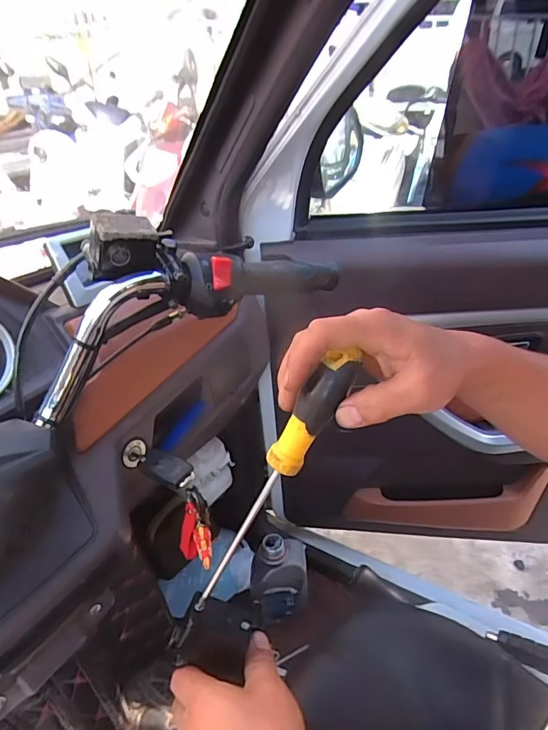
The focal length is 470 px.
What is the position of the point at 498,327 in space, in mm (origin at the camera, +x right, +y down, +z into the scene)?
(336, -56, 702)

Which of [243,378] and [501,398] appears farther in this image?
[243,378]

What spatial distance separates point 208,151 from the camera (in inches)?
24.65

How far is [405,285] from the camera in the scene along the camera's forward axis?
684 mm

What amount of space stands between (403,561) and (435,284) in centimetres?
88.3

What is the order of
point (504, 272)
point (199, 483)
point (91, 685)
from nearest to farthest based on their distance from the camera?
point (91, 685) < point (504, 272) < point (199, 483)

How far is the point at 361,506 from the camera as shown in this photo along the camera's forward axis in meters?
0.902

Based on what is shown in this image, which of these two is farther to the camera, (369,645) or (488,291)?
(488,291)

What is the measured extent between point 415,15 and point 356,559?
2.991 feet

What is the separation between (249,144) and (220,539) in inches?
31.27

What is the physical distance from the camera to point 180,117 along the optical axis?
2.324m

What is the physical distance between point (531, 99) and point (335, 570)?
228.3 centimetres

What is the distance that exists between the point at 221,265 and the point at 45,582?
1.102ft

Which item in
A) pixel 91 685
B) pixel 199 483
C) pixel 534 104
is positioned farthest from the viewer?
pixel 534 104

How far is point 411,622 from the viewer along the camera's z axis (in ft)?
1.693

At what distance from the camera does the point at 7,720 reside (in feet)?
1.689

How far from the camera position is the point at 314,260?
2.332ft

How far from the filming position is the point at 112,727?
607 millimetres

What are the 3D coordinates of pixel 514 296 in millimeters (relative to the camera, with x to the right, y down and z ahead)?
(348, -99, 677)

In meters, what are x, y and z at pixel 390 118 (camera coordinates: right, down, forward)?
(0.598, -1.266, 2.405)

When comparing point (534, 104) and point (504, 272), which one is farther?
point (534, 104)

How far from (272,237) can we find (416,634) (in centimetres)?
55.2

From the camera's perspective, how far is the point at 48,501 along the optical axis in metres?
0.456
